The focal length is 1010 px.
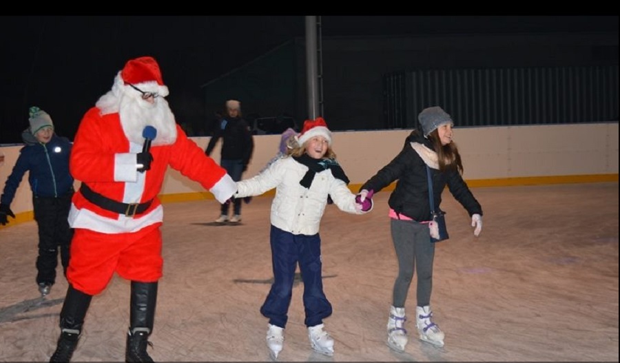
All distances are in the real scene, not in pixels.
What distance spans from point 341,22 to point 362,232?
16.1m

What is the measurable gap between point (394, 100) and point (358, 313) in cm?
1828

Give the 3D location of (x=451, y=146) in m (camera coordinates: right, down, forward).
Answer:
(0.82, -0.20, 5.81)

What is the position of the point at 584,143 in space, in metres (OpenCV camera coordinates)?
(4.57, -0.63, 16.78)

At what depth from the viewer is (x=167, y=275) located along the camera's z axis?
8547mm

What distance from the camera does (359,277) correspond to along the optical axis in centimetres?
833

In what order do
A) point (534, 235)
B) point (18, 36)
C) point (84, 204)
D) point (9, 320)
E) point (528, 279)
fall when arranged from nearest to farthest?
point (84, 204)
point (9, 320)
point (528, 279)
point (534, 235)
point (18, 36)

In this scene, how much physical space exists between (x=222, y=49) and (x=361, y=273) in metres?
17.8

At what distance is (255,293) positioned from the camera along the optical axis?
770 cm

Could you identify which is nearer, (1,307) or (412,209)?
(412,209)

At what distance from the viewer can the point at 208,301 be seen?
739 cm

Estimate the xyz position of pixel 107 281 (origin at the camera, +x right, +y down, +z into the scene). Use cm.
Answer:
(-103, 51, 511)

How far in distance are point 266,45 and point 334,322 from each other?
20.3 m

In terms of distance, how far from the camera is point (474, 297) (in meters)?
7.36

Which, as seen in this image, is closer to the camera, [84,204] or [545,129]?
[84,204]

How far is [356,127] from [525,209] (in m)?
12.3

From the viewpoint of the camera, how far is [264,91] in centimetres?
2600

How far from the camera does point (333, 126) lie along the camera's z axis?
25016mm

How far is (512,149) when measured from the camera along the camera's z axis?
16.5 metres

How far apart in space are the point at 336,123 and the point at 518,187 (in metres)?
9.39

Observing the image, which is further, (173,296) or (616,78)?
(616,78)

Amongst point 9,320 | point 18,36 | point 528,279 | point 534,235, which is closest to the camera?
point 9,320

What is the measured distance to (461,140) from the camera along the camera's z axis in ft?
53.6
